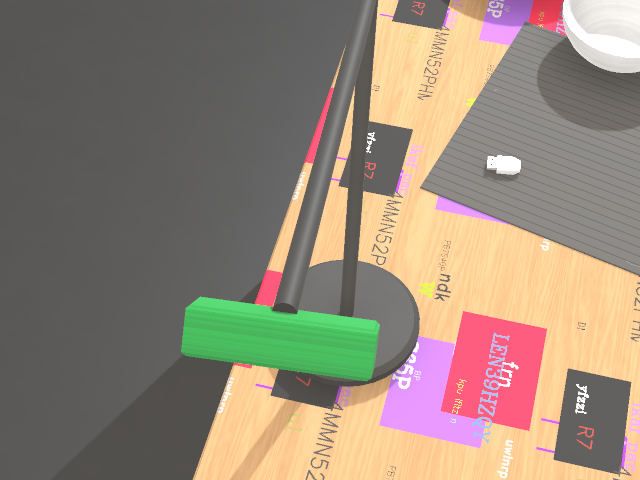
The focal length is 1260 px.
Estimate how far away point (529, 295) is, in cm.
109.9
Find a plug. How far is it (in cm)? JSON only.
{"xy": [504, 164], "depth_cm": 118.0}
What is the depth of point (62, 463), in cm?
173.7
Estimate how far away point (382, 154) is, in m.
1.199
